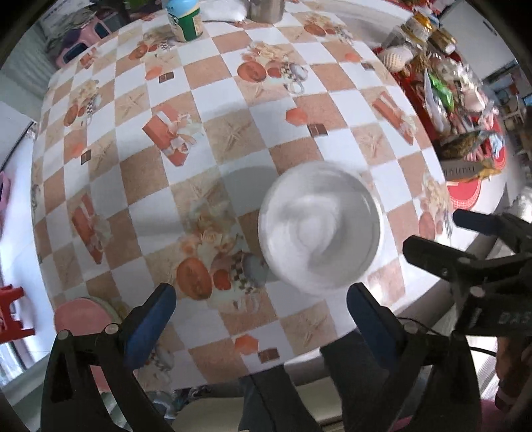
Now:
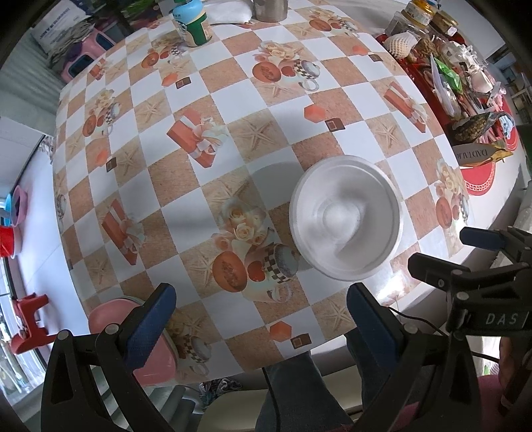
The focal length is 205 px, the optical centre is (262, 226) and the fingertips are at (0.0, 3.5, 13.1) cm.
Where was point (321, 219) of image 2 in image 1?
[293, 228]
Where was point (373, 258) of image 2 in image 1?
[349, 272]
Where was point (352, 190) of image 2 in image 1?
[330, 199]
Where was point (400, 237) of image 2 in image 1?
[379, 251]
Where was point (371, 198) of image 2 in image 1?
[349, 209]
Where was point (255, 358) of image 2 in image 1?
[219, 370]
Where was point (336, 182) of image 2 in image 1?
[313, 189]
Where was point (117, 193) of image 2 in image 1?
[88, 187]
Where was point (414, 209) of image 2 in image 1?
[395, 222]
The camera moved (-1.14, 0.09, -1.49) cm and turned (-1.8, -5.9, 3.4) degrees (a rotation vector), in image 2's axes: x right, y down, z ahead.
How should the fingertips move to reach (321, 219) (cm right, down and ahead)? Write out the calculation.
Match in image 1: (293, 228)
Lens distortion: small
Without the rotation = (293, 228) rotated by (1.8, 5.9, -3.4) degrees = (315, 219)
Parallax in x = 315 - 321 = -6 px, too small to triangulate
Estimated depth ≈ 22.4 cm
Right of the camera ≈ 6.6 cm
Down from the camera ≈ -0.8 cm
From the fingertips = (right, down, depth) - fingertips = (6.6, -0.8, 22.4) - (0.0, 3.5, 13.1) = (6.6, -4.3, 9.3) cm
Is that point where the fingertips would close? no
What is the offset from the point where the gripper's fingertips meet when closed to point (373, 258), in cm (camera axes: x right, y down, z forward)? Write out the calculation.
Match in image 1: (349, 272)
Lens distortion: too large to triangulate
Estimated depth ≈ 18.9 cm
Right of the camera ≈ 11.6 cm
Down from the camera ≈ 3.3 cm
From the fingertips = (right, down, depth) - fingertips = (11.6, 3.3, 18.9) - (0.0, 3.5, 13.1) = (11.6, -0.2, 5.8) cm
Is that point where the fingertips would close? no
